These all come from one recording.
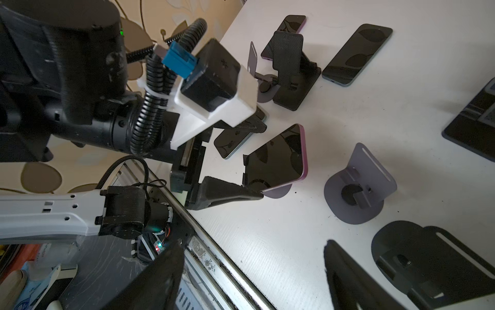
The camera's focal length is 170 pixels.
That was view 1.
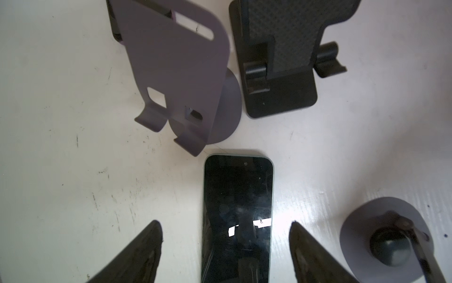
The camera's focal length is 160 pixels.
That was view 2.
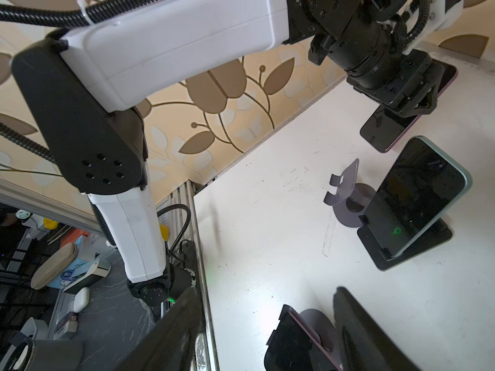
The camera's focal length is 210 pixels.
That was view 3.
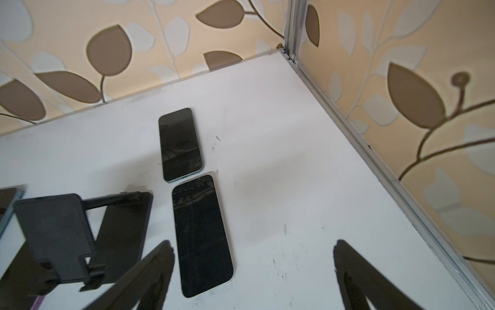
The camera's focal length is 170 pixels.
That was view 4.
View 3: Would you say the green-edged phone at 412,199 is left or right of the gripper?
Confirmed: right.
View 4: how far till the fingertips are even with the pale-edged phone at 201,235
Close to 11.5 centimetres.
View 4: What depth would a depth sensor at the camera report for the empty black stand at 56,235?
18.0 centimetres or so.
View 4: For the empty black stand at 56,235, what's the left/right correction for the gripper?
Just about 20.4 centimetres to the left.
